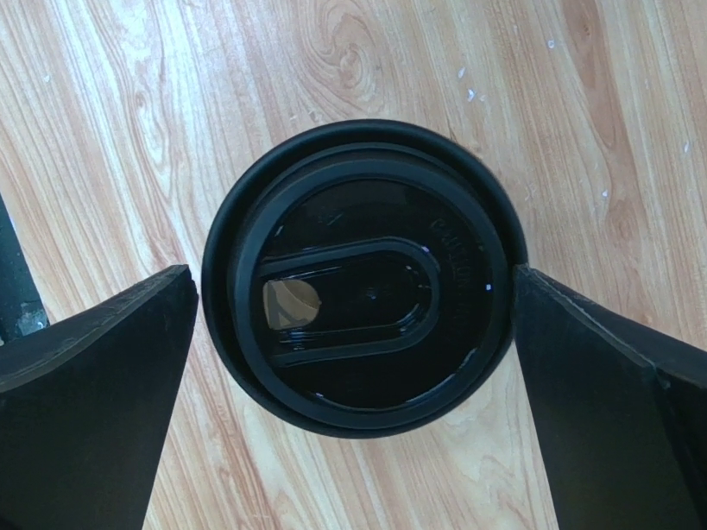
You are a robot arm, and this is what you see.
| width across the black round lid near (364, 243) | 0.08 metres |
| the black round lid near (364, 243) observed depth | 0.14 metres |
